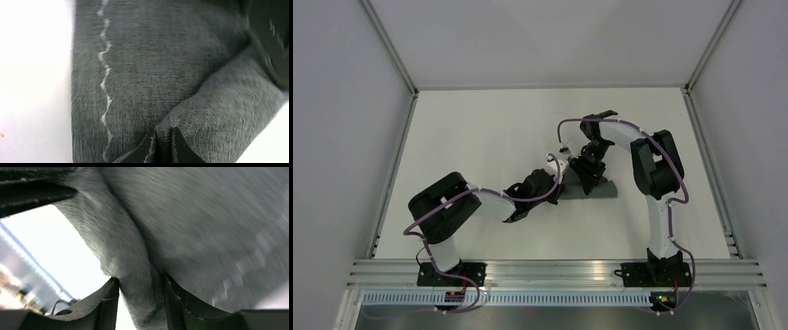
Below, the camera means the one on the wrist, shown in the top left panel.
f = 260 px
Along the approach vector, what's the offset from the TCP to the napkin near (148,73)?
41 mm.
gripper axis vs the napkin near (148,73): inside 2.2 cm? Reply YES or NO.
YES.
